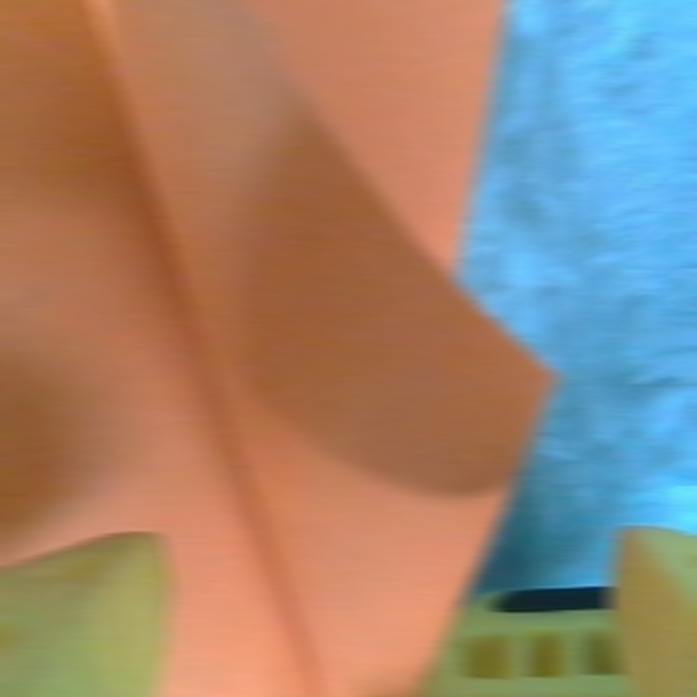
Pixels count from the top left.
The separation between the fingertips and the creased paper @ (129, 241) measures 2.0 inches.
